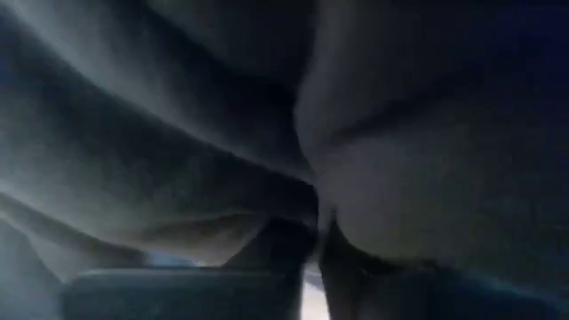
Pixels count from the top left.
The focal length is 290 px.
Quick check: how far is the spot at pixel (113, 279) from the spot at pixel (438, 304)? Use centimeters. No need to be exact. Number only.
4
Tell me how far into the scene the spot at pixel (138, 308) sits, measured from the camera. Use centimeters. No need to be exact. Number only.
4
Estimate depth: the spot at pixel (173, 294). Use centimeters. No need to be exact. Number only.
4
please estimate depth for the spot at pixel (113, 279)
Use centimeters. No need to be exact. Number only.
4
Give me the depth of the spot at pixel (439, 302). Use centimeters. No need to be exact. Number only.
4
